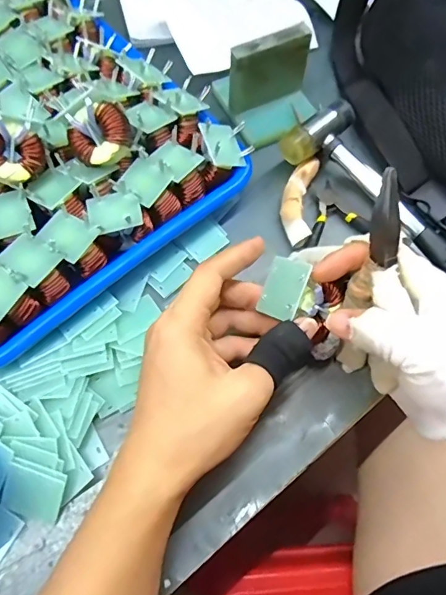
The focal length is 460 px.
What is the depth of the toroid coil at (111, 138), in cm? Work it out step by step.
Edges: (67, 133), (132, 133)
Actual size ≈ 4.3 cm
Size in the image = 132 - 67 = 65 px
Distance = focal length × actual size / size in the image = 460 × 4.3 / 65 = 30.4 cm
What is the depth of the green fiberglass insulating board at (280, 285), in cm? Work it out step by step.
Edges: (295, 259), (274, 319)
Actual size ≈ 3.6 cm
Size in the image = √((295 - 274)² + (319 - 259)²) = 64 px
Distance = focal length × actual size / size in the image = 460 × 3.6 / 64 = 25.9 cm
